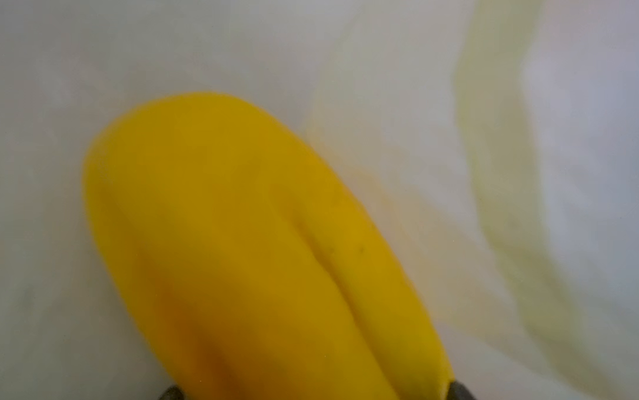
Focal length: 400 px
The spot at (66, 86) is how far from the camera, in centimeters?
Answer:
Roughly 10.3 centimeters.
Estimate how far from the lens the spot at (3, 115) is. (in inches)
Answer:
About 3.7 inches from the camera.
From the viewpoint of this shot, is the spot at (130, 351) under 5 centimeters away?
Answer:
no
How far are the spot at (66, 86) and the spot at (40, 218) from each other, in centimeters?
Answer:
roughly 3.4 centimeters
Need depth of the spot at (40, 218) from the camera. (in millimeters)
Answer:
It's 94 millimeters away.
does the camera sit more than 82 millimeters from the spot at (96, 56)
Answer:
yes
